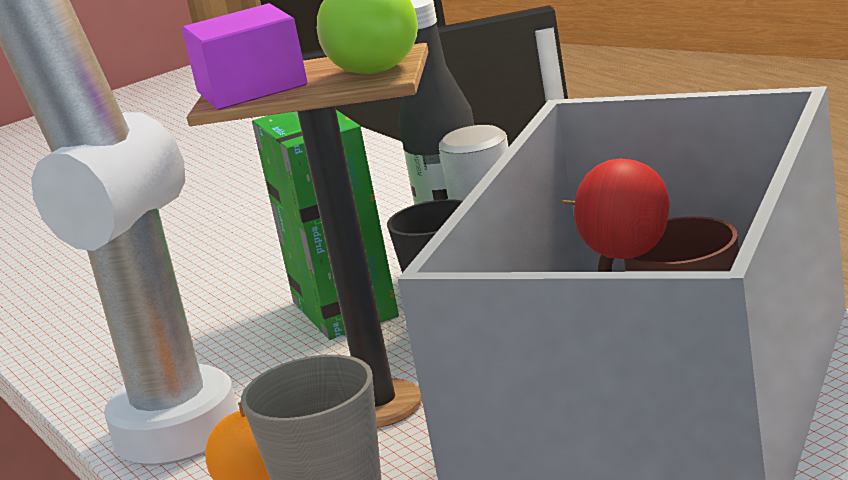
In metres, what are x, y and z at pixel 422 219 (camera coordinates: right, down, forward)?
(-0.001, -0.016, 1.244)

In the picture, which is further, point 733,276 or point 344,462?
point 344,462

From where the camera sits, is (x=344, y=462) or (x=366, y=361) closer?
(x=344, y=462)

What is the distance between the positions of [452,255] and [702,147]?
0.252 meters

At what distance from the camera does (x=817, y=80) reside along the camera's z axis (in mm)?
4452

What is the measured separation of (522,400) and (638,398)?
0.070 meters

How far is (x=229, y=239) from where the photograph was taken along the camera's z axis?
151.6 centimetres

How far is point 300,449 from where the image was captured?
3.077 feet

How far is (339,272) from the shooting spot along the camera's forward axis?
110.4 centimetres

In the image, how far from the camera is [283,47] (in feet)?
3.391

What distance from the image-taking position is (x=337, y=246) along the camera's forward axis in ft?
3.595

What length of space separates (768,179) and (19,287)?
0.718m

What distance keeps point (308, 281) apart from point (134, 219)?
225mm

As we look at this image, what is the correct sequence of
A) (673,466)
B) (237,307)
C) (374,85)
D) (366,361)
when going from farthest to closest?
(237,307), (366,361), (374,85), (673,466)

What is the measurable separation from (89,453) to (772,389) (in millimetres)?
510

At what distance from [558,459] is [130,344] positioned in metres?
0.334

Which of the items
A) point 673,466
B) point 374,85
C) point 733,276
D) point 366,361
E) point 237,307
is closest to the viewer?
point 733,276

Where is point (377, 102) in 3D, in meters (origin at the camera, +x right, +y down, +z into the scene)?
(-0.069, -0.205, 2.419)

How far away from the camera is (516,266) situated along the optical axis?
3.584 ft

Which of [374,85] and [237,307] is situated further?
[237,307]

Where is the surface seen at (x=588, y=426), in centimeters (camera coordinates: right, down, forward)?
(9.4, 10.7, 92.9)

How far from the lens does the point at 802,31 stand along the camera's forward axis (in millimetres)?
4621

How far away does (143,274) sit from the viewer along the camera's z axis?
1.100m
